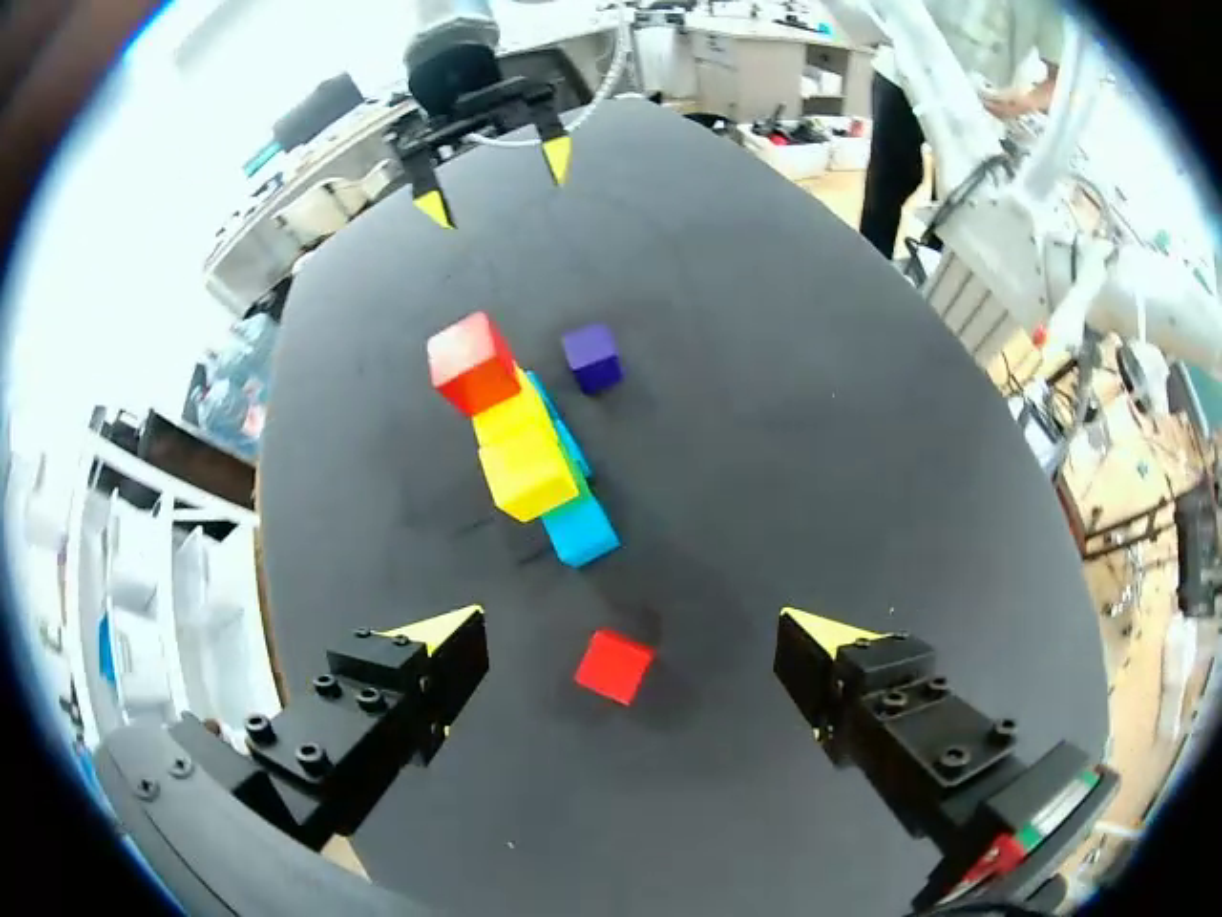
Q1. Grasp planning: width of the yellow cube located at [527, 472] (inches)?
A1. 1.3 inches.

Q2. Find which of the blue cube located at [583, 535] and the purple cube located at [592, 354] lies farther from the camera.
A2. The purple cube.

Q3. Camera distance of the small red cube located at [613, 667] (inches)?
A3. 7.3 inches.

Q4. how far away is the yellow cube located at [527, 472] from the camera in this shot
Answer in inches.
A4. 6.4 inches.

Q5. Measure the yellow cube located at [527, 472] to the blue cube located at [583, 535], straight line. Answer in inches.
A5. 2.4 inches.

